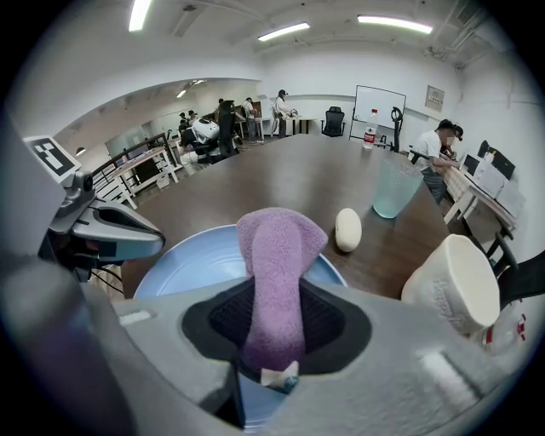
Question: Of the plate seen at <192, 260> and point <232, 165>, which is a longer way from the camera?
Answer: point <232, 165>

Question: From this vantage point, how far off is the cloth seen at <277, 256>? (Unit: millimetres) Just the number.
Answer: 98

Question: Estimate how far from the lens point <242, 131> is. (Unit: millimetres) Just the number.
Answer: 4357

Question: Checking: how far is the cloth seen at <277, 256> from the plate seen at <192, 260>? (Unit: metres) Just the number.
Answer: 0.137

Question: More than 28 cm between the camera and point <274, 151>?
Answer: Yes.

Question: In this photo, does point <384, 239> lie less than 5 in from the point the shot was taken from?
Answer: No.

